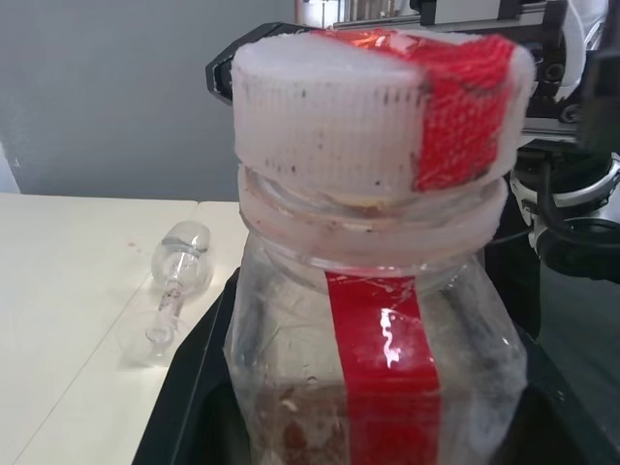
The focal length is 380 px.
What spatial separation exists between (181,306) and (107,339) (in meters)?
0.075

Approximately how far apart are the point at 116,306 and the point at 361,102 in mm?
416

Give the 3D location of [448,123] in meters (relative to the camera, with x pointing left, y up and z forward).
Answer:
(-0.022, 0.018, 0.062)

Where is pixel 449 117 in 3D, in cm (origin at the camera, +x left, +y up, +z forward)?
(-2.3, 1.9, 6.1)

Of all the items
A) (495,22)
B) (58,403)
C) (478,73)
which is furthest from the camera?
(58,403)

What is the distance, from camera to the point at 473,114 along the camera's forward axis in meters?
0.062

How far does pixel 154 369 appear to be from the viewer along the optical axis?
13.16 inches

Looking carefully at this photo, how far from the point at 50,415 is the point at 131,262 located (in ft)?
0.678

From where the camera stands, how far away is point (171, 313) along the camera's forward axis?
1.128ft

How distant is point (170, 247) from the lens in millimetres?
398

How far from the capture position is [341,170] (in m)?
0.064

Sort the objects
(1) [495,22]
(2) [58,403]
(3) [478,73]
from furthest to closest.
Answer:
(2) [58,403], (1) [495,22], (3) [478,73]

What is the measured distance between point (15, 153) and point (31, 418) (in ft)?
1.991

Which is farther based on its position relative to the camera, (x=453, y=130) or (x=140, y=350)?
(x=140, y=350)

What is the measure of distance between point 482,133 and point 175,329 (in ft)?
1.086

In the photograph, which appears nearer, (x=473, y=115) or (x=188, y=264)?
(x=473, y=115)

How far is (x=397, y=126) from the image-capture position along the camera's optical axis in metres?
0.061

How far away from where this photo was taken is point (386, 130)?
0.201 ft

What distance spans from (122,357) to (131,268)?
143 millimetres

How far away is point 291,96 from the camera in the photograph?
63 mm

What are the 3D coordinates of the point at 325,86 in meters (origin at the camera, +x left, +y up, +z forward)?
(-0.002, 0.023, 0.060)

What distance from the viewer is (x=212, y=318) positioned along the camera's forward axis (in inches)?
2.75

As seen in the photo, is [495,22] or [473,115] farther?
[495,22]
